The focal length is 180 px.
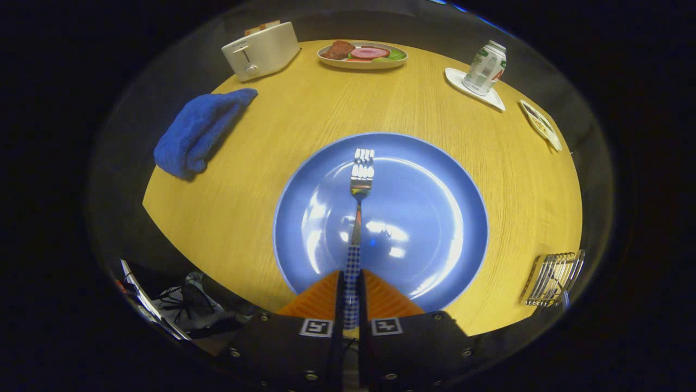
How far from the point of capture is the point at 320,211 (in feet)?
0.563

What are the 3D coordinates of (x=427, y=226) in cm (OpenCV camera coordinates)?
(7.5, 2.7, 16.6)

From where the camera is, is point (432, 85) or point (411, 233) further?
point (432, 85)

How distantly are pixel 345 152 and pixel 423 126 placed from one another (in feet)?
0.411

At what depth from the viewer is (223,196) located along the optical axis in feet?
0.630

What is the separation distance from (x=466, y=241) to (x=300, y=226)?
170mm

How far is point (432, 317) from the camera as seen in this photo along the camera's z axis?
0.063 m

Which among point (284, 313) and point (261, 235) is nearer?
point (284, 313)

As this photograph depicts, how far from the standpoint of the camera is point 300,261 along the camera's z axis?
0.153 meters

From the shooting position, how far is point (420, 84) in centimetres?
24.3

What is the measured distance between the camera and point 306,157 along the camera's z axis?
20.1cm

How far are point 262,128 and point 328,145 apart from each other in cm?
14.0

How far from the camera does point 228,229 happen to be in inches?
7.03

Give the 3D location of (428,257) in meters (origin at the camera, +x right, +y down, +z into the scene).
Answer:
(0.075, 0.061, 0.156)

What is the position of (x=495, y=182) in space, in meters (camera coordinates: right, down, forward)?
(0.192, -0.031, 0.180)

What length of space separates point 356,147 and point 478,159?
167 millimetres

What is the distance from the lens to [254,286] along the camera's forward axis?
0.157 m

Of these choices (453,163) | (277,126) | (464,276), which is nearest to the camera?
(464,276)

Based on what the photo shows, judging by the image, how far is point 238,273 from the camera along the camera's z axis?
0.162 meters

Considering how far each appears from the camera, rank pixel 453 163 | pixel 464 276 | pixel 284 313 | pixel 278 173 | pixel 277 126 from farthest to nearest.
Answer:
pixel 277 126 → pixel 278 173 → pixel 453 163 → pixel 464 276 → pixel 284 313

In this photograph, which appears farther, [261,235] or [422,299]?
[261,235]

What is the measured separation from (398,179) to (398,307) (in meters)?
0.138

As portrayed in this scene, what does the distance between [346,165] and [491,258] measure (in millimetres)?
214
